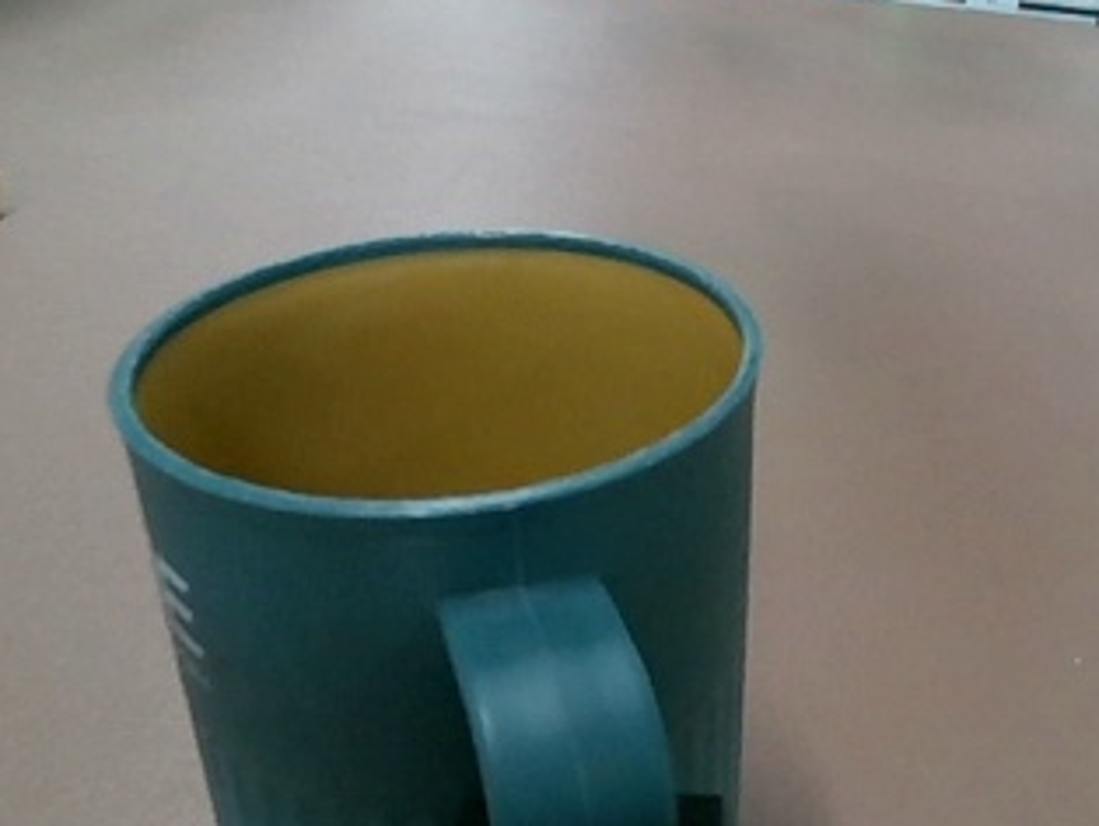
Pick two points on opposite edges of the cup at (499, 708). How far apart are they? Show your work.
True size ≈ 7.0 cm
Edge pixels: (186, 693), (741, 720)
Size in the image = √((741 - 186)² + (720 - 693)²) = 556 px
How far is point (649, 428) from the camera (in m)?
0.203
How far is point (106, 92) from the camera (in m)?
0.723
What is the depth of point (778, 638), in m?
0.290
